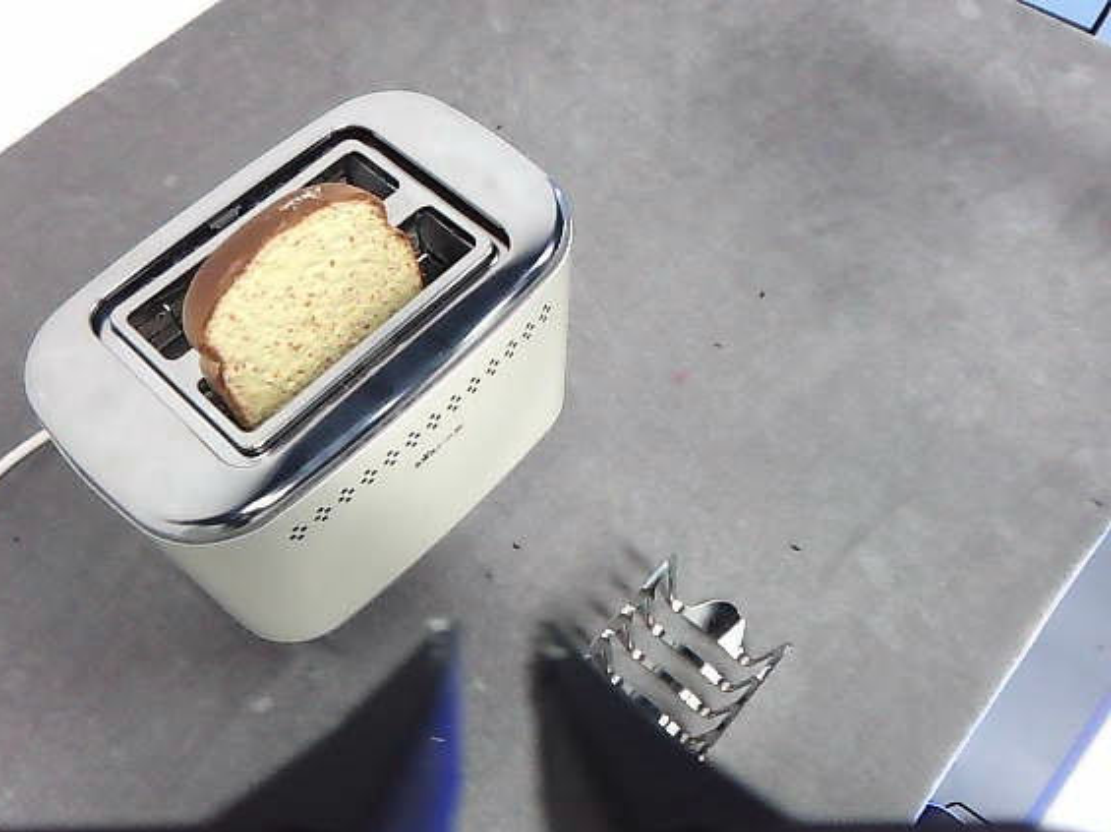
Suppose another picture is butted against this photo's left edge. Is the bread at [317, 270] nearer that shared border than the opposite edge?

yes

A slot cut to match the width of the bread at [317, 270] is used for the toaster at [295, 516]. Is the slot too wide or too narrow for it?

too narrow

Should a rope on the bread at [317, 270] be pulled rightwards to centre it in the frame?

yes

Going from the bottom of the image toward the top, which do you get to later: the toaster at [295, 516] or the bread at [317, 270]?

the bread

